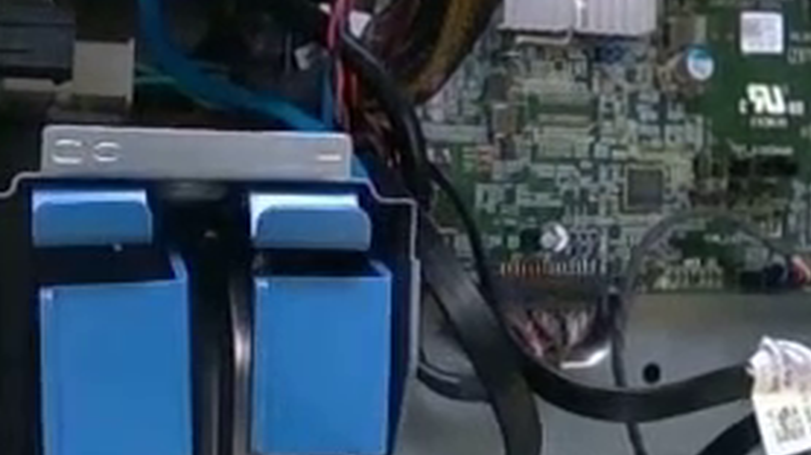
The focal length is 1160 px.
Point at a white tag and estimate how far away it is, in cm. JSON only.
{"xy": [780, 409], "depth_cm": 20.6}
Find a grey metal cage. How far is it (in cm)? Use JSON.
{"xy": [199, 156], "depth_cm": 16.4}
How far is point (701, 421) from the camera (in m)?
0.325
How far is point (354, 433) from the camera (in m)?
0.168
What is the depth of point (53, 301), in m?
0.159
